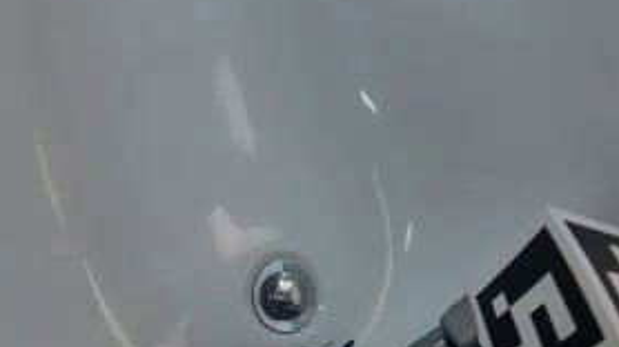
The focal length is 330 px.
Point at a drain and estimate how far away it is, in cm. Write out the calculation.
Pixel: (288, 301)
Endpoints: (283, 259), (283, 332)
Size in pixels = 332 - 259 = 73 px
Physical size ≈ 7.3 cm
Depth = focal length · physical size / size in pixels = 330 · 7.3 / 73 = 33.0 cm
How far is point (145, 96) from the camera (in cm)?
31.2
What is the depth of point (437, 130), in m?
0.357
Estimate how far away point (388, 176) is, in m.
0.378
